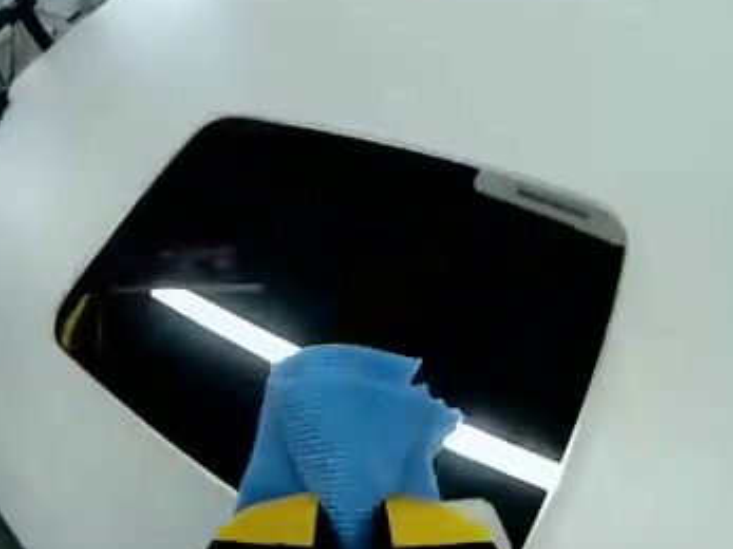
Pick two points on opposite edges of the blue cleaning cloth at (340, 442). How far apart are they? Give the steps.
True size ≈ 4.6 cm
Edges: (266, 387), (407, 492)
Size in pixels = √((407 - 266)² + (492 - 387)²) = 176 px
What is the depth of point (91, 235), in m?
0.227
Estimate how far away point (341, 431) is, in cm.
10.4
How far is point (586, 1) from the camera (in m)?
0.248
